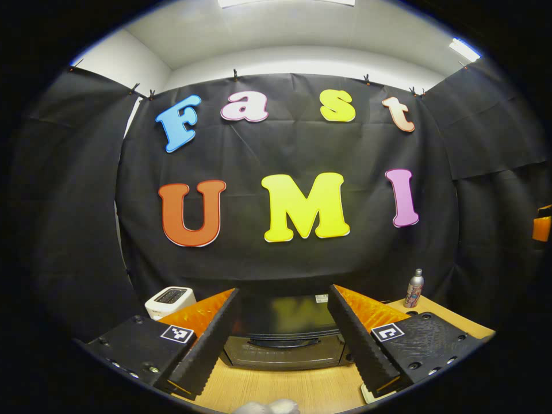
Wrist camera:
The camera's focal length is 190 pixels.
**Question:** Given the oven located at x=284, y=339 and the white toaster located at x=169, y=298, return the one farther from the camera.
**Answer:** The white toaster, it's more distant.

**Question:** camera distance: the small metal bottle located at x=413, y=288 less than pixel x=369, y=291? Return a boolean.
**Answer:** true

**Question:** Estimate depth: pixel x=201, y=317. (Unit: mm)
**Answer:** Close to 88mm.

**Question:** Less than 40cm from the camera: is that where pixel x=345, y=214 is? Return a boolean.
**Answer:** false

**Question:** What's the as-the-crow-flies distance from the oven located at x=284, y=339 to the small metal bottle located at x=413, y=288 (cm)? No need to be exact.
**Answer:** Around 52cm, point to point.

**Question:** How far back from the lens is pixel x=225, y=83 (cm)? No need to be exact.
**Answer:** It's 80cm away.

